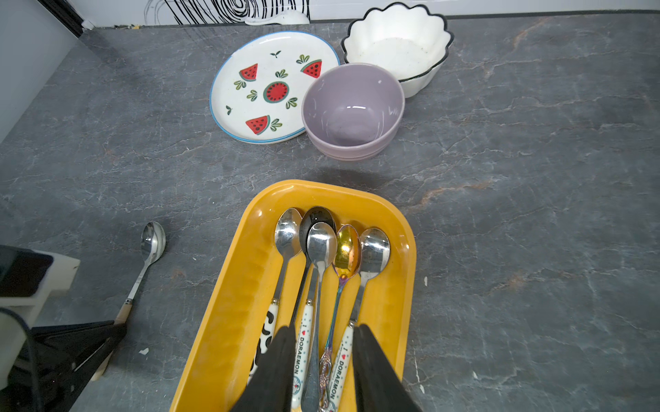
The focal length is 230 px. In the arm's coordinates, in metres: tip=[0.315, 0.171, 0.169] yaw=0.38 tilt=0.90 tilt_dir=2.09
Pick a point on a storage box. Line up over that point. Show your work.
Storage box: pixel (228, 303)
Where the gripper would land: (350, 324)
Error right in the picture ≈ -0.113 m
Error up in the picture ≈ 0.017 m
Picture right, in the arm's axes = (cos(yaw), sin(yaw)) = (cos(0.38), sin(0.38)) = (0.929, 0.371)
Picture up, in the arm's axes = (-sin(yaw), cos(yaw)) = (-0.371, 0.929)
Move = error right × picture right + error up × picture up = -0.113 × (0.929, 0.371) + 0.017 × (-0.371, 0.929) = (-0.111, -0.026) m
New position = tip + move = (0.315, 0.171) + (-0.111, -0.026) = (0.204, 0.145) m
Length of the move = √((-0.111)² + (-0.026)²) = 0.114 m
Lined up already (within 0.02 m)? 0.114 ≥ 0.02, so no
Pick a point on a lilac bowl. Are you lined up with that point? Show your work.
Lilac bowl: pixel (351, 107)
Where the gripper would land: (350, 324)
Error right in the picture ≈ 0.014 m
Error up in the picture ≈ 0.239 m
Picture right, in the arm's axes = (cos(yaw), sin(yaw)) = (cos(0.38), sin(0.38)) = (0.929, 0.371)
Picture up, in the arm's axes = (-sin(yaw), cos(yaw)) = (-0.371, 0.929)
Move = error right × picture right + error up × picture up = 0.014 × (0.929, 0.371) + 0.239 × (-0.371, 0.929) = (-0.076, 0.227) m
New position = tip + move = (0.315, 0.171) + (-0.076, 0.227) = (0.239, 0.398) m
Length of the move = √((-0.076)² + 0.227²) = 0.239 m
Lined up (within 0.02 m)? 0.239 ≥ 0.02, so no
